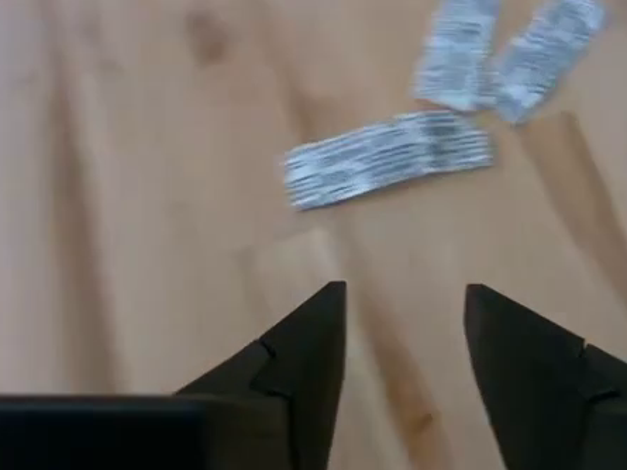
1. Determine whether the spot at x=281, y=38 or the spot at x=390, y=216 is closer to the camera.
spot at x=390, y=216
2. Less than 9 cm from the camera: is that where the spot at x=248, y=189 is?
no
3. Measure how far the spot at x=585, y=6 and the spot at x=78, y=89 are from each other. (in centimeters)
25.2
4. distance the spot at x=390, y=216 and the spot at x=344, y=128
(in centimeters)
4.6
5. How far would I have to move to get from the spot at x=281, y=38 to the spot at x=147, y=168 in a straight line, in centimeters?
8.8
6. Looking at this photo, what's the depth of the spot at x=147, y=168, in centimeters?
20.2
